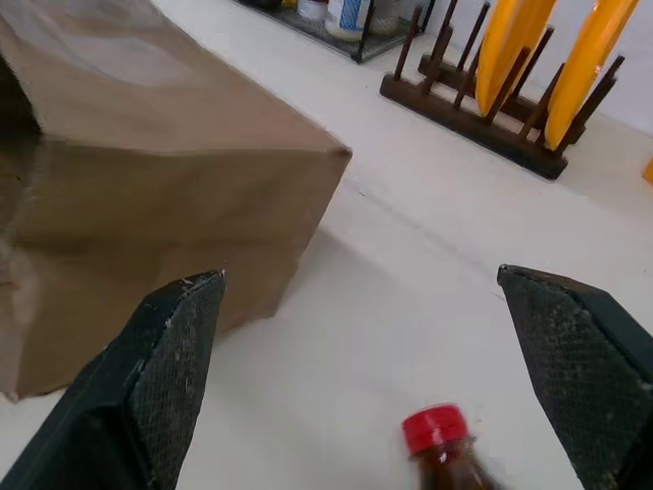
Not the pixel distance, the real one: how far is the spot at (544, 97) from the spot at (540, 348) (cm)? Reply in plain English.
Answer:
Roughly 36.3 cm in a straight line.
Not the pixel distance, the real one: how far is the spot at (585, 390) from the spot at (205, 374) (cm)? Reply in plain English.
Answer:
Roughly 7.4 cm in a straight line.
Not the pixel distance, the real one: how far is the spot at (409, 221) from the spot at (425, 254) (cm)? Reply in plain English.
Answer:
Roughly 3.4 cm in a straight line.
Check which of the spot at (205, 374) and the spot at (544, 97) is farther from the camera. Reply in plain English.
Answer:
The farther one is the spot at (544, 97).
What's the camera's distance to the spot at (540, 348) (cm)? Reply in plain English.
Answer:
I'd say 8.4 cm.
